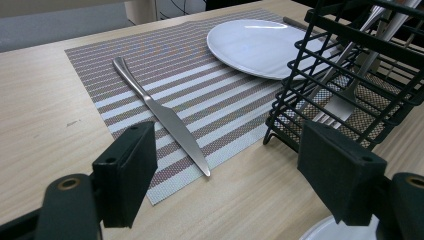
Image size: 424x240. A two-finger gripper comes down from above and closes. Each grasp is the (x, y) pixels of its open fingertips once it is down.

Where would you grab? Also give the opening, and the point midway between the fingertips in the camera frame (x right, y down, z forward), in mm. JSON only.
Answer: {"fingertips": [[138, 111], [165, 100]], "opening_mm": 35, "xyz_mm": [-70, -18, 256]}

